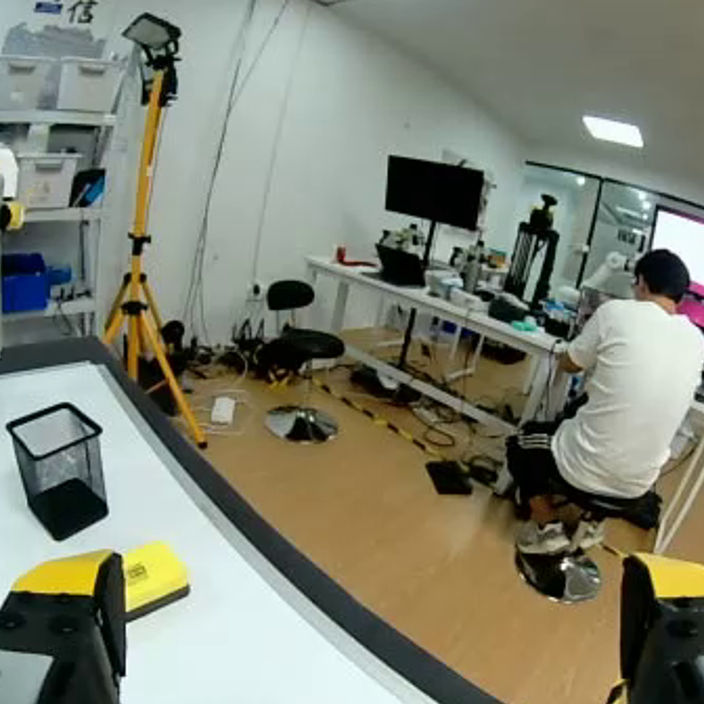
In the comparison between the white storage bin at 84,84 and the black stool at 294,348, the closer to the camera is the white storage bin.
